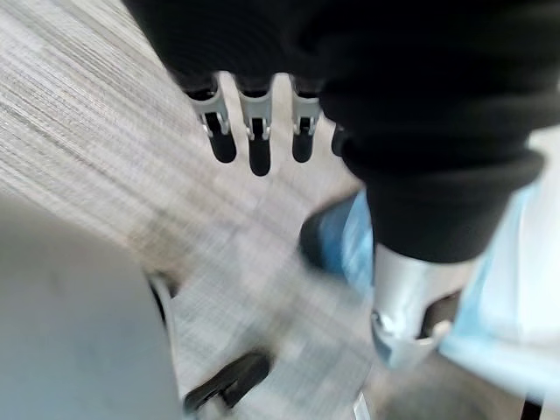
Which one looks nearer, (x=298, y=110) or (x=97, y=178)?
(x=298, y=110)

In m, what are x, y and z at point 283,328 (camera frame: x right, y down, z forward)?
(-0.011, 0.250, 0.597)

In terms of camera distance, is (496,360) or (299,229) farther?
(299,229)

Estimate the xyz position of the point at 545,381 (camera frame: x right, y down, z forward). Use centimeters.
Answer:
(39.9, 25.6, 40.4)

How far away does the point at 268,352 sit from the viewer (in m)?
0.578

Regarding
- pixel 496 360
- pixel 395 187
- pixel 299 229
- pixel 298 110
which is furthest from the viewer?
pixel 299 229

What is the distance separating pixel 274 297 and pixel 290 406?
9.23 inches

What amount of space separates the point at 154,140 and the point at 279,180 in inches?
11.10

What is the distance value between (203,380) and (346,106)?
0.611 meters

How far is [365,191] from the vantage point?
6.5cm

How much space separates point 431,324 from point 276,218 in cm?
55.9

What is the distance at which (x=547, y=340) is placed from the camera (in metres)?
0.418

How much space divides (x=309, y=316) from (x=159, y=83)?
2.024ft

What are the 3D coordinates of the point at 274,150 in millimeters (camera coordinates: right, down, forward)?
(-35, -163, 647)

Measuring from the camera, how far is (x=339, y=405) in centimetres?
61.5

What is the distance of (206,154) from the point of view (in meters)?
0.587

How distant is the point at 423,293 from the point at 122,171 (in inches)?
23.43

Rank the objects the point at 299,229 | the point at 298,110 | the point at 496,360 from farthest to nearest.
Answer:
the point at 299,229, the point at 496,360, the point at 298,110

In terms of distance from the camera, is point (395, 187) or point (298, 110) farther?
point (298, 110)

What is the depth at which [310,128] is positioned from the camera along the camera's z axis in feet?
0.527

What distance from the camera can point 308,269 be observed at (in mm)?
636

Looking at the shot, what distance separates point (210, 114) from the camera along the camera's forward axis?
0.147m

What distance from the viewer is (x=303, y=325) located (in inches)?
24.17
